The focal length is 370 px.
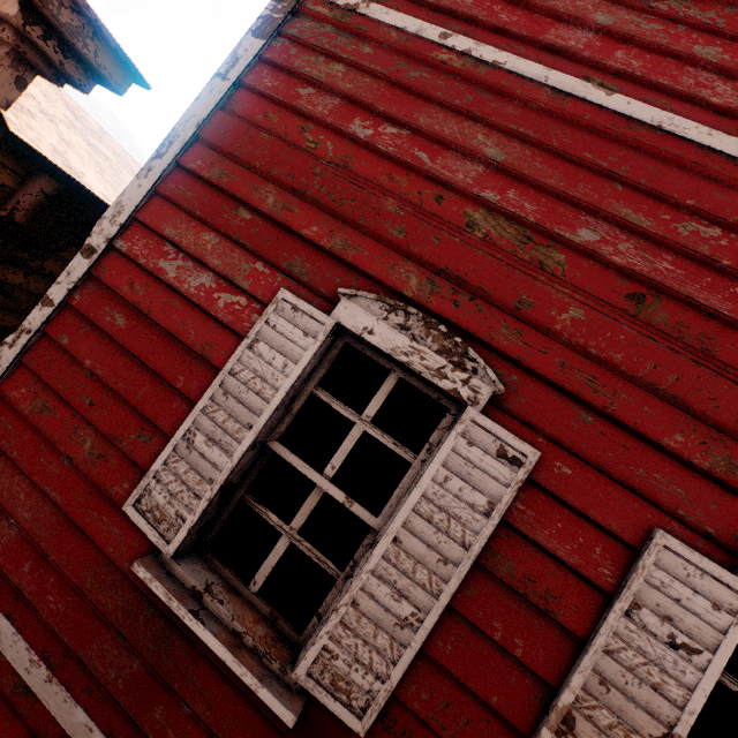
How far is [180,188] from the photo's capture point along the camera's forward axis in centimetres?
224

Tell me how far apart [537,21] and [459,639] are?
3237 millimetres

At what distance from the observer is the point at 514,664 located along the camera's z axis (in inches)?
59.6

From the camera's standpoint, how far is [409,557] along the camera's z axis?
1.58 m

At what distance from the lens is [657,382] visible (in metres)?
1.63

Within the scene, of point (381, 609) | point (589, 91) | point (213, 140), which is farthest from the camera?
point (213, 140)

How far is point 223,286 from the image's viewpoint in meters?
2.07

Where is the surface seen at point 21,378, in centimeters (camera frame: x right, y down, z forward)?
(-202, 6, 215)

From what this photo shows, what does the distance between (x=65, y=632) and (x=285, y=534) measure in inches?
46.0

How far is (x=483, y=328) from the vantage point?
1795 millimetres

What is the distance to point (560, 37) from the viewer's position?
206cm

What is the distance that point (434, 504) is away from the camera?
1.61m

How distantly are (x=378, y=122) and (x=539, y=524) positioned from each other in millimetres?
2263

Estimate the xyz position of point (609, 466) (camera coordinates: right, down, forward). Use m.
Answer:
(1.04, 0.42, 1.59)

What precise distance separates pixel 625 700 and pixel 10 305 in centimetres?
503

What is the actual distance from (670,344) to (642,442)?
459 mm

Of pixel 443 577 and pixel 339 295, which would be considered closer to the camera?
pixel 443 577

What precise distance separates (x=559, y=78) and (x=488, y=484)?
217 centimetres

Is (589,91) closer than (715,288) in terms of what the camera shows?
No

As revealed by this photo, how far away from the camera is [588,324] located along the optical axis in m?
1.72

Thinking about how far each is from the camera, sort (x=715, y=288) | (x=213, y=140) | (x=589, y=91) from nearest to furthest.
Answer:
1. (x=715, y=288)
2. (x=589, y=91)
3. (x=213, y=140)

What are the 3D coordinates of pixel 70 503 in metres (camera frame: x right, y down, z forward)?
(-1.57, 0.71, 1.94)

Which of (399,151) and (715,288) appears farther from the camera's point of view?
(399,151)
